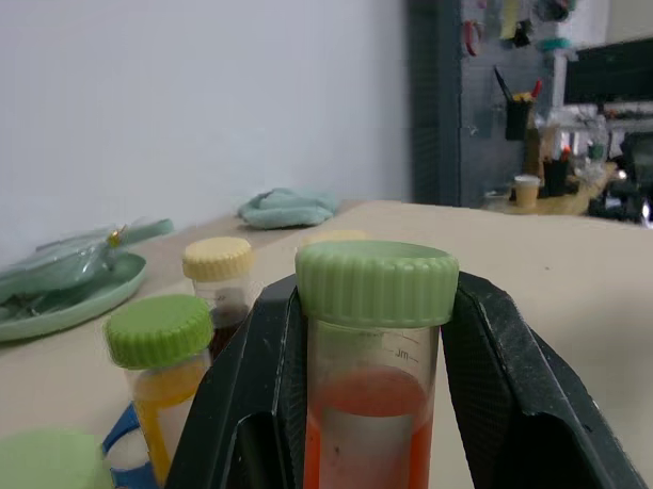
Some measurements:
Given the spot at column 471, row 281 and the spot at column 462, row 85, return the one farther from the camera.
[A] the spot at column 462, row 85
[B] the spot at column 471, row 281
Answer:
[A]
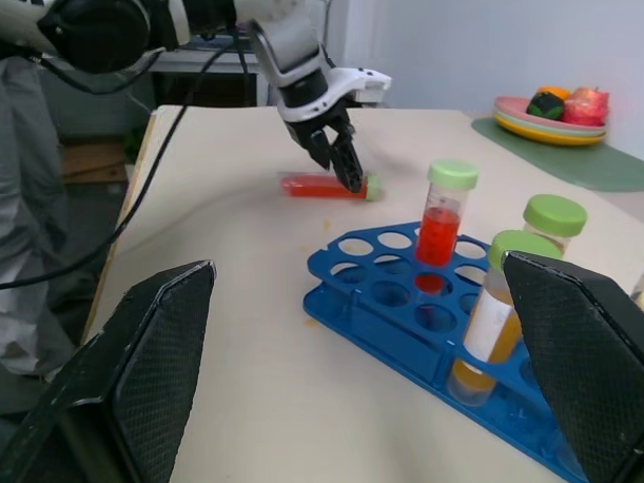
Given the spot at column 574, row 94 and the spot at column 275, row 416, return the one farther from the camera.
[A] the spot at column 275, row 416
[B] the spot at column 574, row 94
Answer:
[B]
